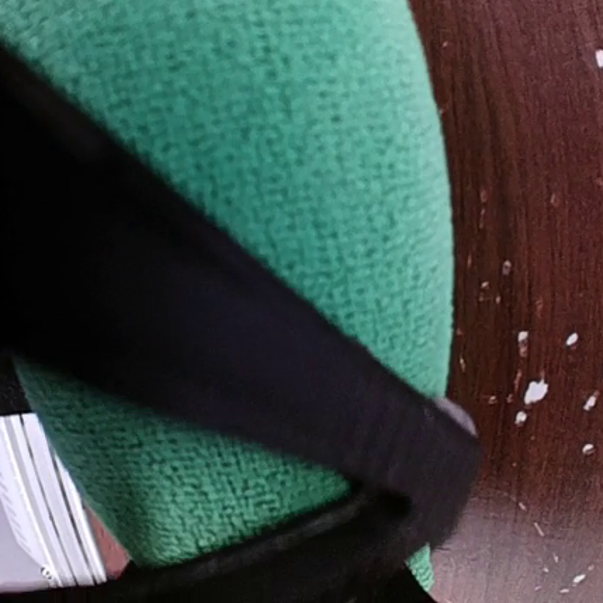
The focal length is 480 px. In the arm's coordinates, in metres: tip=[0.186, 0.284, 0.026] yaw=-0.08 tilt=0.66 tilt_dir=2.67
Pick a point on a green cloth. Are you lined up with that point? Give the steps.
Green cloth: pixel (252, 58)
Where the gripper would land if lowered vertically: (316, 469)
Gap right in the picture ≈ 0.021 m (measured in the arm's xy plane; from this camera angle, the point appears left of the landing spot)
Gap up in the picture ≈ 0.082 m
Picture right, in the arm's axes = (cos(yaw), sin(yaw)) = (cos(-0.08), sin(-0.08)) = (0.997, -0.080)
Picture up, in the arm's axes = (-sin(yaw), cos(yaw)) = (0.080, 0.997)
Move = gap right × picture right + gap up × picture up = 0.021 × (0.997, -0.080) + 0.082 × (0.080, 0.997) = (0.027, 0.080) m
Goal = tip + move = (0.186, 0.284) + (0.027, 0.080) = (0.213, 0.364) m
Length of the move = √(0.027² + 0.080²) = 0.084 m
Lined up (within 0.02 m)? 0.084 ≥ 0.02, so no
